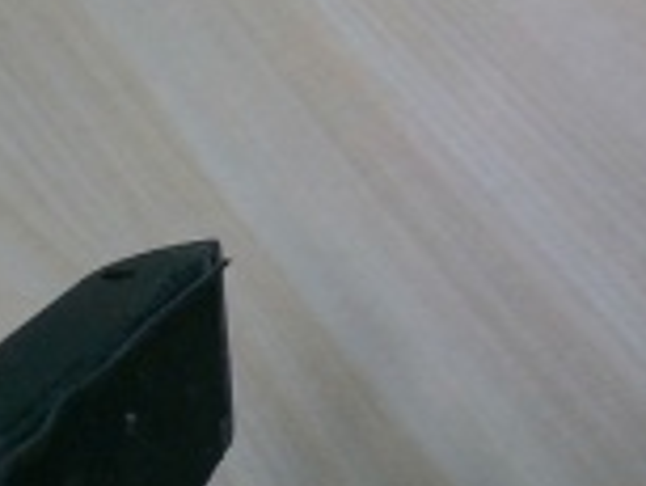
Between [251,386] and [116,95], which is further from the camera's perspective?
[116,95]

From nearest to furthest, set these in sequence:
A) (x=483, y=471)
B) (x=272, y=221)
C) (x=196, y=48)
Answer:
(x=483, y=471), (x=272, y=221), (x=196, y=48)

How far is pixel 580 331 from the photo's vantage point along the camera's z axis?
0.127 metres

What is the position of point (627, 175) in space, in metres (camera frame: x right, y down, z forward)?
(0.047, -0.011, 0.138)

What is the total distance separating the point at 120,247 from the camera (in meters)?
0.151

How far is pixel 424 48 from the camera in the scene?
0.521 ft

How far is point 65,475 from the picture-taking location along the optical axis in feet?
0.221

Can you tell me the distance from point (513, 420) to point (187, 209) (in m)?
0.061

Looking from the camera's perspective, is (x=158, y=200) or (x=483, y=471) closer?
(x=483, y=471)

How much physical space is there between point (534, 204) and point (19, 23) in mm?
100

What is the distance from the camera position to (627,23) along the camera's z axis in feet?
0.502

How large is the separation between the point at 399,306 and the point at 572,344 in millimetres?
26

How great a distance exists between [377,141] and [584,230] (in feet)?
0.122

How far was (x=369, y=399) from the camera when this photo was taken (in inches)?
5.11

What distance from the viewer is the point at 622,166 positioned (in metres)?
0.139

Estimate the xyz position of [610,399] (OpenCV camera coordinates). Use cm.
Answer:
(3.9, 2.2, 12.2)

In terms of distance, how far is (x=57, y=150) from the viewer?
16.3 cm

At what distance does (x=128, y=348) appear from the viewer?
0.245 ft

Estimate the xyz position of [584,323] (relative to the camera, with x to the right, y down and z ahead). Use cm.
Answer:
(3.7, 1.2, 12.8)

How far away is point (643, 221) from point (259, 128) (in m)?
0.065

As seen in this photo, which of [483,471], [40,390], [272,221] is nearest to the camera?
[40,390]

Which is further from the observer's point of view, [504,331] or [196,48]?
[196,48]
